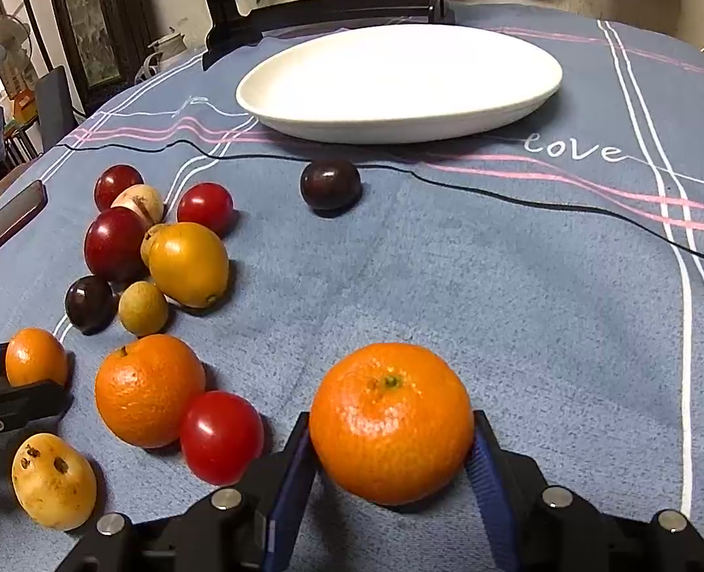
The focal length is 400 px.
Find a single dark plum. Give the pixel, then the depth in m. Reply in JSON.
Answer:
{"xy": [331, 186], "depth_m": 0.198}

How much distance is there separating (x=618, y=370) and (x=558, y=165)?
129 mm

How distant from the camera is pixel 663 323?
4.81 inches

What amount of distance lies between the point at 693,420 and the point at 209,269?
7.93 inches

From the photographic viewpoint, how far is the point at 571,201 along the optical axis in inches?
6.86

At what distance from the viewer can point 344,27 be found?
1.658 feet

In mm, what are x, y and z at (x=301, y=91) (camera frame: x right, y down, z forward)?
(-47, -170, 321)

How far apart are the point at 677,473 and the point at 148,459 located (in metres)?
0.191

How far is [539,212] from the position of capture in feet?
0.572

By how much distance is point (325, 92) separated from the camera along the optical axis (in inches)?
12.33

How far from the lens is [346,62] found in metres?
0.353

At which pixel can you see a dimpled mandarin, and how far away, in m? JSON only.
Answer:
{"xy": [390, 421], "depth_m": 0.091}

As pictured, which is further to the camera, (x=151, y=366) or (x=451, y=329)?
(x=451, y=329)

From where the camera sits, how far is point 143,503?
11.8 centimetres

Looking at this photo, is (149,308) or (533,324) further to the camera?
(149,308)

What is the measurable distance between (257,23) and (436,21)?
0.290m

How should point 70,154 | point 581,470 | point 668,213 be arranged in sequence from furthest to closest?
1. point 70,154
2. point 668,213
3. point 581,470

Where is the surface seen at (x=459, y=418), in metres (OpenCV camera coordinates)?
(0.027, 0.033, 0.095)

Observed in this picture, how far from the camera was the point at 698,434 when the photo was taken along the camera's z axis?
0.304 feet

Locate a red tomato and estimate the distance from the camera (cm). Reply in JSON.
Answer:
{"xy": [220, 436], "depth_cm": 11.1}
